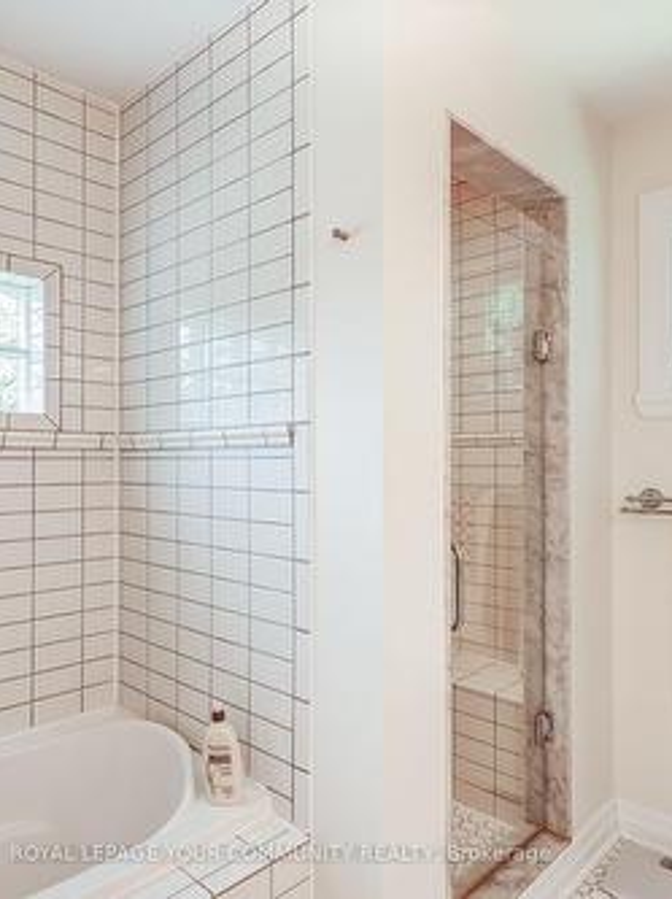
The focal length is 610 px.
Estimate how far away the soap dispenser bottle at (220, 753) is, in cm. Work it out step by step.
Edge pixels: (219, 703), (225, 803)
True span ≈ 23.6 cm
Span in the image = √((225 − 219)² + (803 − 703)²) = 100 px
Depth = focal length × true span ÷ span in the image = 610 × 23.6 ÷ 100 = 144.0 cm
